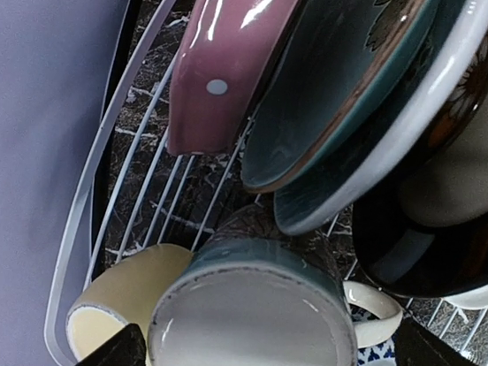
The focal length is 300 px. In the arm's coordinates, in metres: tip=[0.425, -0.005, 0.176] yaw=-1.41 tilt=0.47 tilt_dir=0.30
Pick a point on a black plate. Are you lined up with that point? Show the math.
Black plate: pixel (460, 228)
Spot straight below the gripper: (271, 342)
Gap right in the image ≈ 0.068 m
Gap up in the image ≈ 0.036 m
Image right, in the arm's axes = (cos(yaw), sin(yaw)) = (cos(-1.41), sin(-1.41)) = (0.160, -0.987)
Image up, in the arm's axes = (-sin(yaw), cos(yaw)) = (0.987, 0.160)
Move = gap right * image right + gap up * image up = 0.068 * (0.160, -0.987) + 0.036 * (0.987, 0.160) = (0.046, -0.061) m
Goal = tip + move = (0.425, -0.005) + (0.046, -0.061) = (0.471, -0.066) m
Length of the move = sqrt(0.046^2 + (-0.061)^2) = 0.076 m
Lined up (within 0.02 m)? 0.076 >= 0.02, so no
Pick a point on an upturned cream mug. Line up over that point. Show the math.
Upturned cream mug: pixel (254, 331)
Spot straight below the gripper: (271, 342)
Gap right in the image ≈ -0.005 m
Gap up in the image ≈ 0.006 m
Image right, in the arm's axes = (cos(yaw), sin(yaw)) = (cos(-1.41), sin(-1.41)) = (0.160, -0.987)
Image up, in the arm's axes = (-sin(yaw), cos(yaw)) = (0.987, 0.160)
Move = gap right * image right + gap up * image up = -0.005 * (0.160, -0.987) + 0.006 * (0.987, 0.160) = (0.005, 0.006) m
Goal = tip + move = (0.425, -0.005) + (0.005, 0.006) = (0.430, 0.001) m
Length of the move = sqrt(0.005^2 + 0.006^2) = 0.008 m
Already lined up (within 0.02 m)? 0.008 < 0.02, so yes
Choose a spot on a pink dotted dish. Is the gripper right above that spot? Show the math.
Pink dotted dish: pixel (227, 57)
Spot straight below the gripper: (271, 342)
Gap right in the image ≈ -0.011 m
Gap up in the image ≈ 0.091 m
Image right, in the arm's axes = (cos(yaw), sin(yaw)) = (cos(-1.41), sin(-1.41)) = (0.160, -0.987)
Image up, in the arm's axes = (-sin(yaw), cos(yaw)) = (0.987, 0.160)
Move = gap right * image right + gap up * image up = -0.011 * (0.160, -0.987) + 0.091 * (0.987, 0.160) = (0.088, 0.025) m
Goal = tip + move = (0.425, -0.005) + (0.088, 0.025) = (0.513, 0.020) m
Length of the move = sqrt(0.088^2 + 0.025^2) = 0.091 m
Lined up (within 0.02 m)? 0.091 >= 0.02, so no
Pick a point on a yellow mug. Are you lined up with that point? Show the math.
Yellow mug: pixel (121, 300)
Spot straight below the gripper: (271, 342)
Gap right in the image ≈ -0.083 m
Gap up in the image ≈ -0.006 m (measured parallel to the ground, though from here the point appears above the landing spot)
Image right, in the arm's axes = (cos(yaw), sin(yaw)) = (cos(-1.41), sin(-1.41)) = (0.160, -0.987)
Image up, in the arm's axes = (-sin(yaw), cos(yaw)) = (0.987, 0.160)
Move = gap right * image right + gap up * image up = -0.083 * (0.160, -0.987) + (-0.006) * (0.987, 0.160) = (-0.019, 0.081) m
Goal = tip + move = (0.425, -0.005) + (-0.019, 0.081) = (0.406, 0.076) m
Length of the move = sqrt((-0.019)^2 + 0.081^2) = 0.083 m
Lined up (within 0.02 m)? 0.083 >= 0.02, so no
